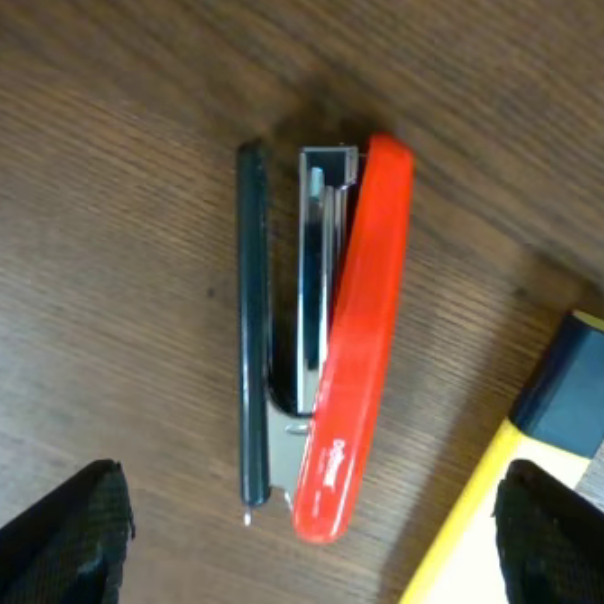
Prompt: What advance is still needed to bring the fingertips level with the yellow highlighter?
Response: 2.0 inches forward.

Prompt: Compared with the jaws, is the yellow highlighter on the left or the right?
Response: Looks like right.

